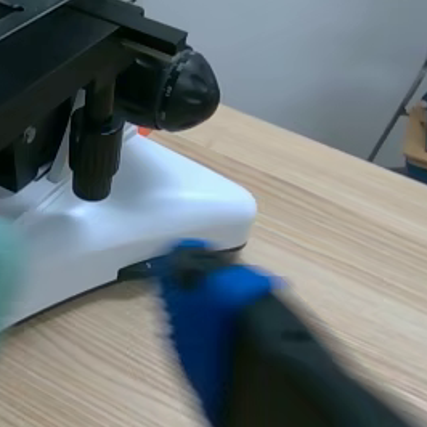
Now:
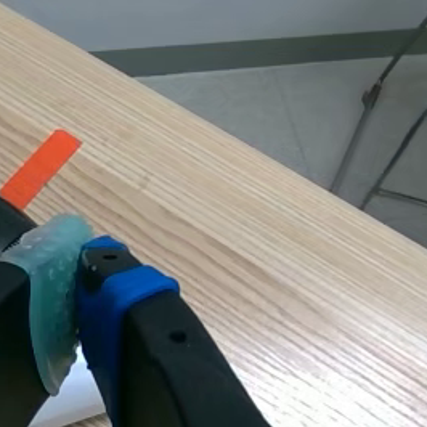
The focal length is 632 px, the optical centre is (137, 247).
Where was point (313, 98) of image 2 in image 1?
hidden
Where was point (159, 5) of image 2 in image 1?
hidden
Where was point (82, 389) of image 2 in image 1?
[206, 213]
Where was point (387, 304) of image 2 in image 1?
[401, 210]
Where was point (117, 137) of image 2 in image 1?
hidden
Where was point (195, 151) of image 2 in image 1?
[242, 129]
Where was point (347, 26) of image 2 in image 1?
hidden
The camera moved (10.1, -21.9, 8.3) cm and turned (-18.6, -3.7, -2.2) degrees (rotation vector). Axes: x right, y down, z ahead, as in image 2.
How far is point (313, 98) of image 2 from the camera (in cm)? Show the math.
In image 1: hidden, so can't triangulate
Estimated depth ≈ 150.0 cm
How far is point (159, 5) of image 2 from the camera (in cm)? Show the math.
In image 1: hidden, so can't triangulate
Estimated depth ≈ 125.8 cm
